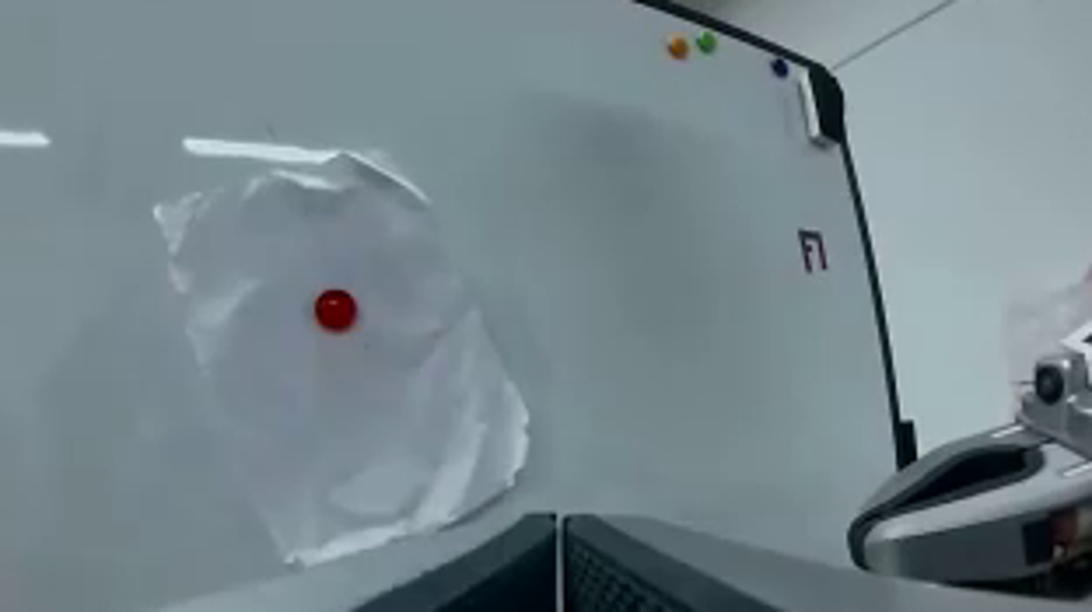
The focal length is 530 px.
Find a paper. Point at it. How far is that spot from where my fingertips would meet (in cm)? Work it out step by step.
Where the fingertips would meet: pixel (595, 506), depth ≈ 11.0 cm
Paper: pixel (341, 358), depth ≈ 37.6 cm
Forward = object depth − fingertip depth = 37.6 − 11.0 = 26.6 cm
Right of the fingertips ≈ -17.2 cm
Down from the fingertips ≈ 1.8 cm
Total distance = √(forward² + right² + down²) = √(26.6² + (-17.2)² + 1.8²) = 31.7 cm
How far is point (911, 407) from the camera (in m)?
1.211
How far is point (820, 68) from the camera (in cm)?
77.6
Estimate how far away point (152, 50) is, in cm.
36.3
